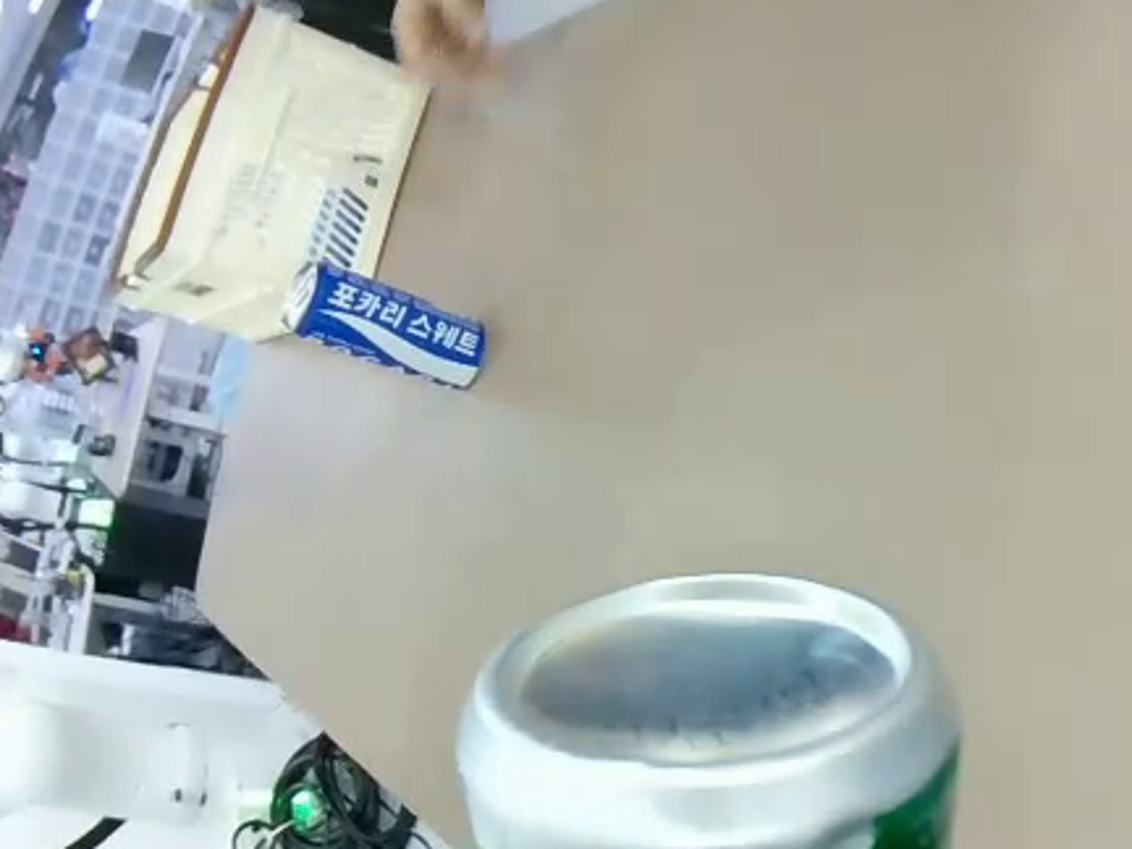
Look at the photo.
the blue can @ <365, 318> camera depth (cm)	54.5
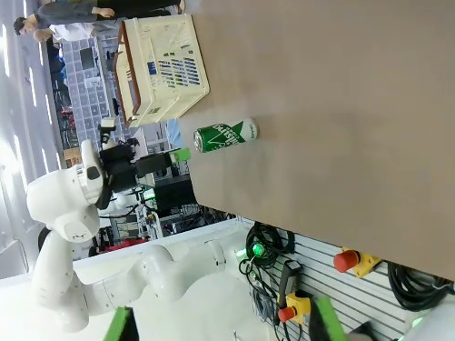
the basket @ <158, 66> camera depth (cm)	80.1
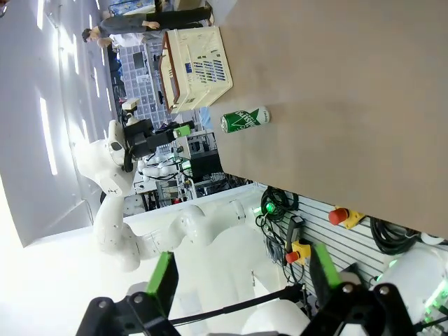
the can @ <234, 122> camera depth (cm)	64.5
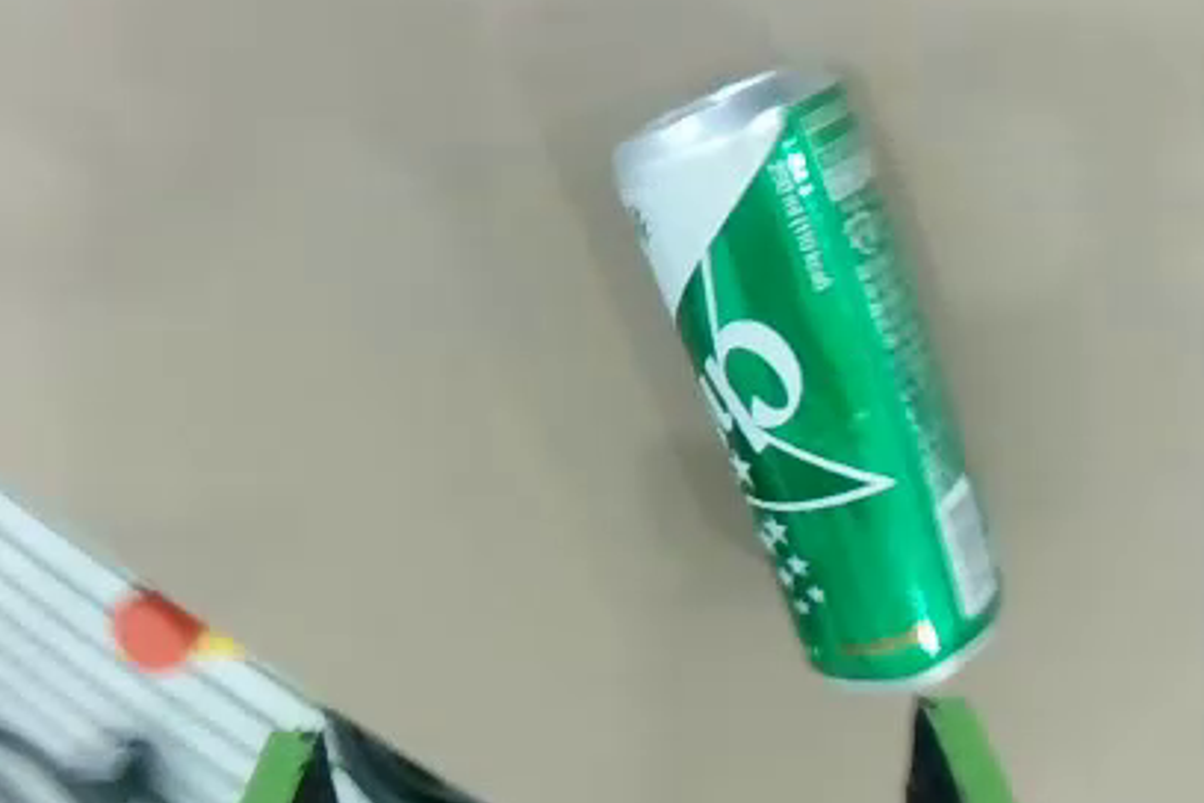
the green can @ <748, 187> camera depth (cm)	19.1
